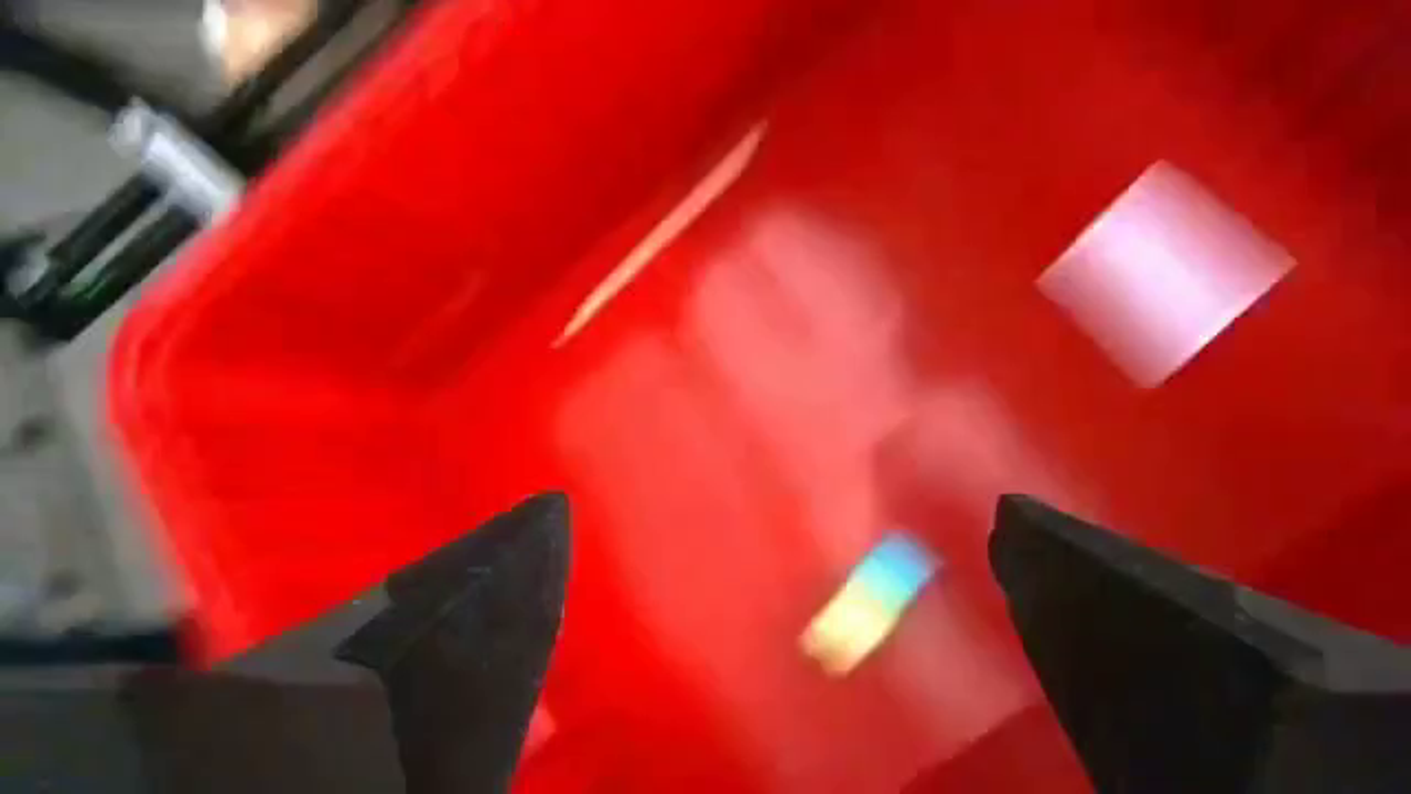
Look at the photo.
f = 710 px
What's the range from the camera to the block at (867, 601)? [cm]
About 39.8 cm.
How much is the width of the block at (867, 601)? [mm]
About 38 mm.
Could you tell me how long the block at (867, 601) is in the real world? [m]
About 0.092 m.
